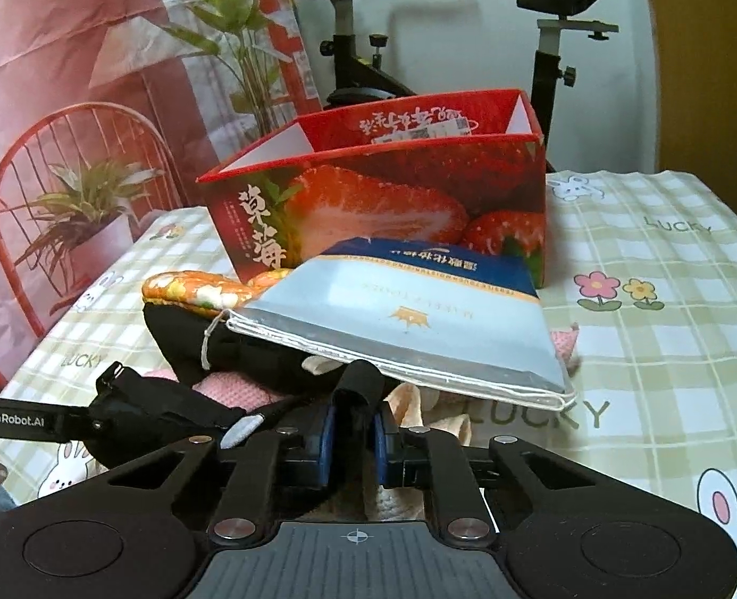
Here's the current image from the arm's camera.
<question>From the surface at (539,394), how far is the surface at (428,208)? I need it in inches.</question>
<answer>Estimated: 7.0 inches.</answer>
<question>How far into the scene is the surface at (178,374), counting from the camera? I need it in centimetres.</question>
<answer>Estimated at 27.4 centimetres.</answer>
